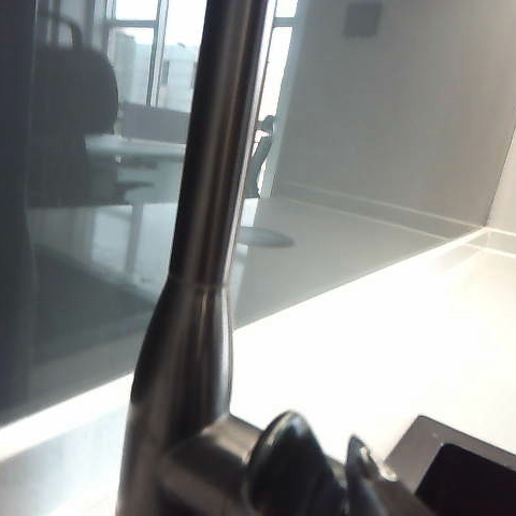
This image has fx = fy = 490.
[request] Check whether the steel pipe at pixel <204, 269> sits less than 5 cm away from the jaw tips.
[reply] no
